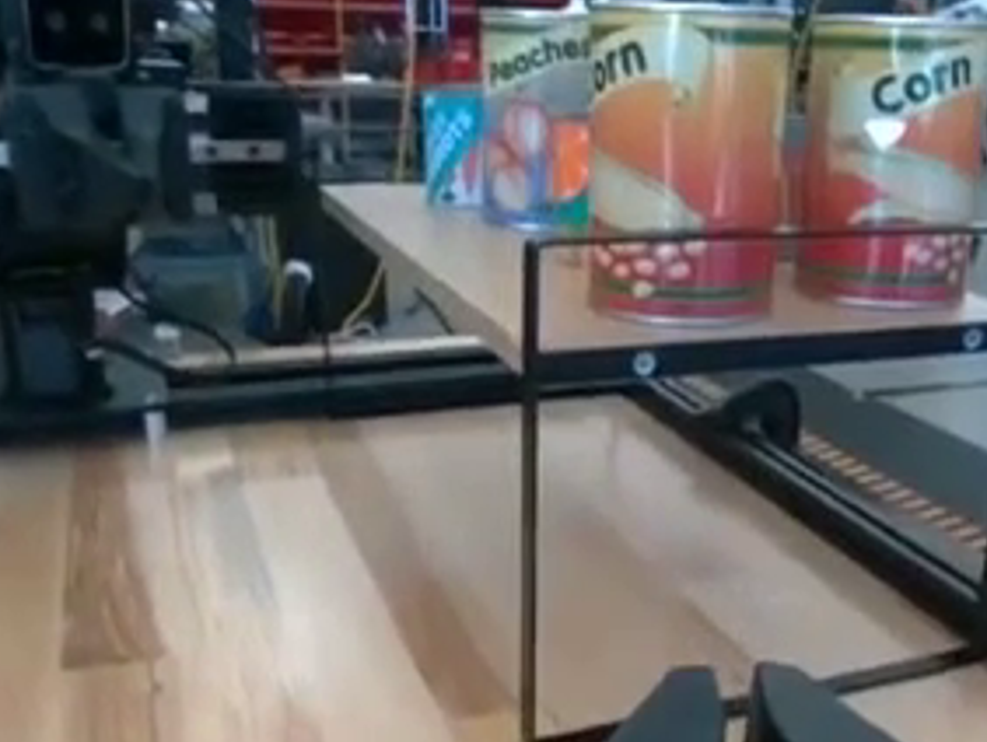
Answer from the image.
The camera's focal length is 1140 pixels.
Measured end to end, the can @ (691, 61) is approximately 9.7 cm.
